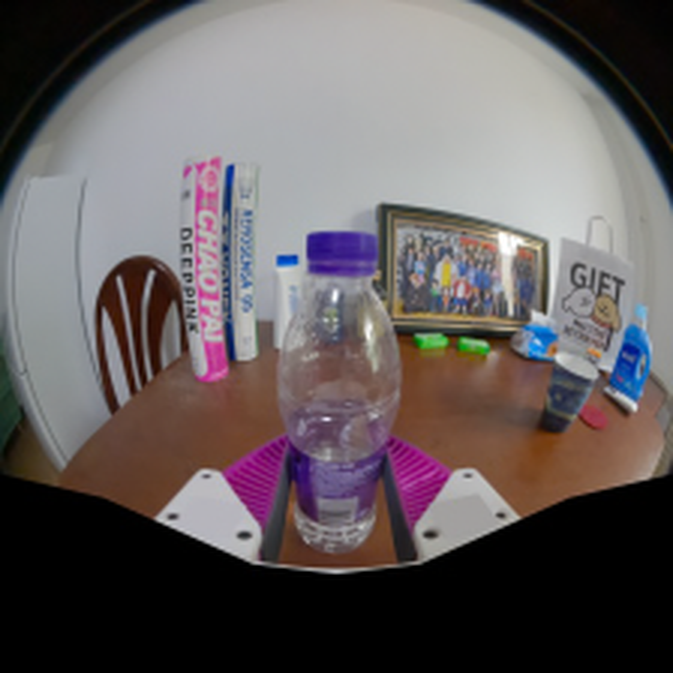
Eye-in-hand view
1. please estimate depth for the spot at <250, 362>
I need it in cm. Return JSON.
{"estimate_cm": 50}
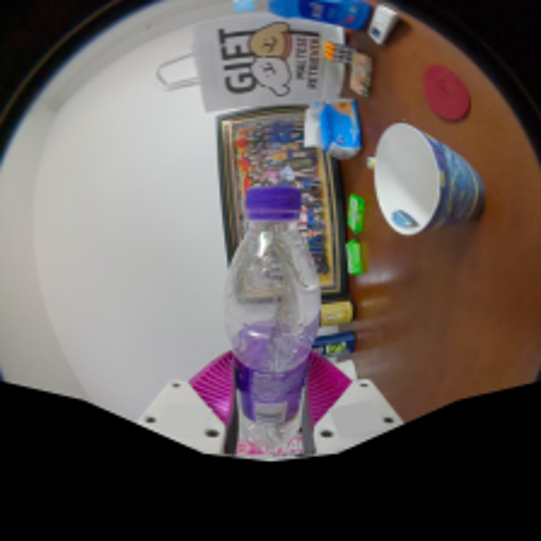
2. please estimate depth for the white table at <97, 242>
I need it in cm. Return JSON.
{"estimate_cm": 66}
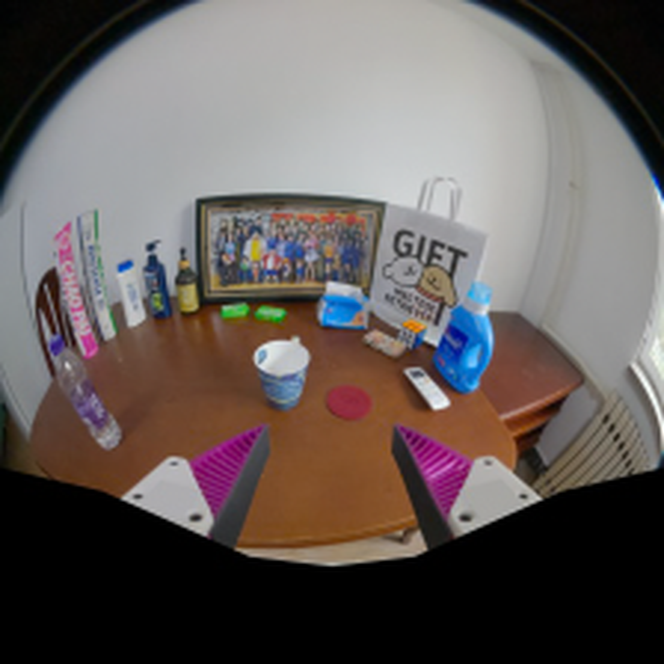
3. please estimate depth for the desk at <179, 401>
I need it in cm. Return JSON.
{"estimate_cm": 44}
